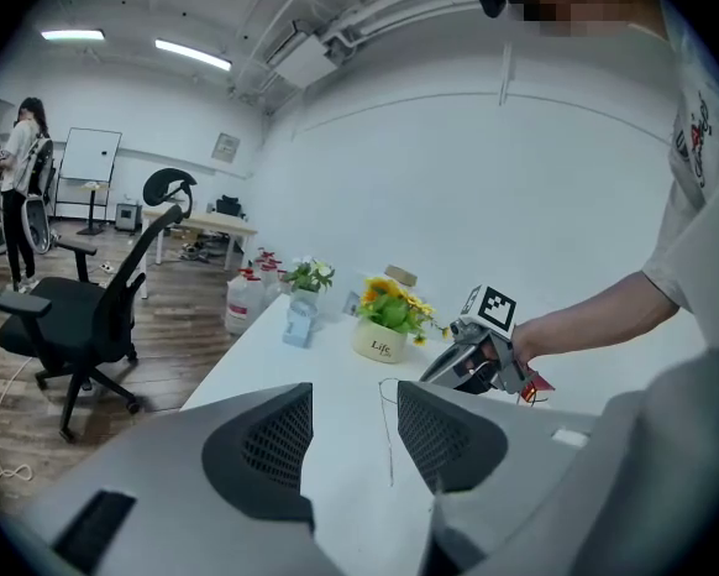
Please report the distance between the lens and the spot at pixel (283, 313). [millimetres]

437mm

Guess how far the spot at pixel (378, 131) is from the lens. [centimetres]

129.5cm

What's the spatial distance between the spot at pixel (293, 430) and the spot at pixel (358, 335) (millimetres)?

324mm

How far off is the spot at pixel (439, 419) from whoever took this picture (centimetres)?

7.5cm

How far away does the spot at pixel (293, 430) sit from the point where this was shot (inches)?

3.3in

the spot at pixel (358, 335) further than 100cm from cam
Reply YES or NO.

NO

